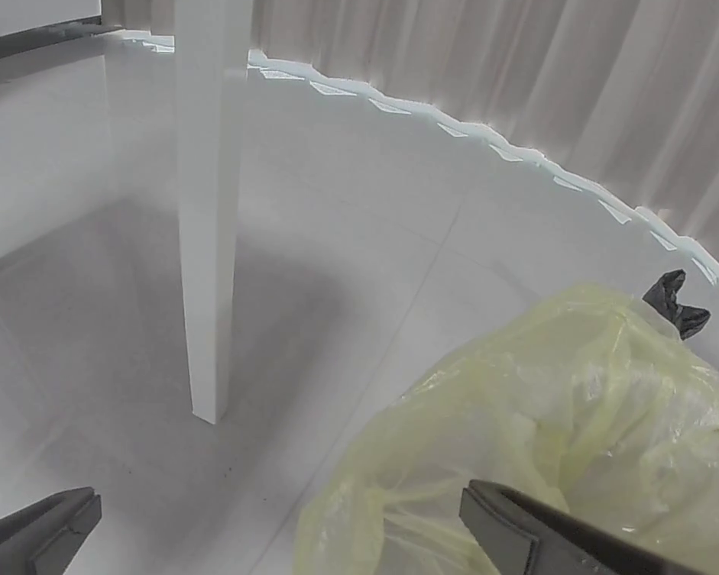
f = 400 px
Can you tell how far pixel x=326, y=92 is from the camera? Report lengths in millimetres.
1223 mm
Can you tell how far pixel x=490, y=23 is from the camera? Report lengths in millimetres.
1012 mm
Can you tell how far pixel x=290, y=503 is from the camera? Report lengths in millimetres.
315 mm
